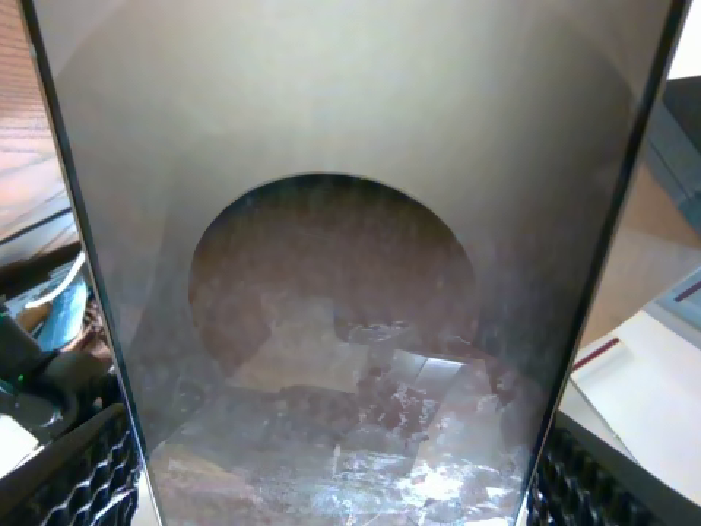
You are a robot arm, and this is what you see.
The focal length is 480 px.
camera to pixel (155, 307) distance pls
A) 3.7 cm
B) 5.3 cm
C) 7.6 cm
C) 7.6 cm

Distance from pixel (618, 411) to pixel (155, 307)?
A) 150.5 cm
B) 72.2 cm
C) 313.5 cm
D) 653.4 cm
C) 313.5 cm

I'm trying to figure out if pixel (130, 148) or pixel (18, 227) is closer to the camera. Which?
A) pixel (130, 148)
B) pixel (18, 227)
A) pixel (130, 148)

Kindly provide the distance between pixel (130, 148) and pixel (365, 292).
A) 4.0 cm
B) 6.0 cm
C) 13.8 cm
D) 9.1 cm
A) 4.0 cm

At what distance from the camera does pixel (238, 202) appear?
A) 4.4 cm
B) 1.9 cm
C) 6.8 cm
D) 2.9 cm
C) 6.8 cm

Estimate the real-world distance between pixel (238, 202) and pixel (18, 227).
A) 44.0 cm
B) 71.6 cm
A) 44.0 cm

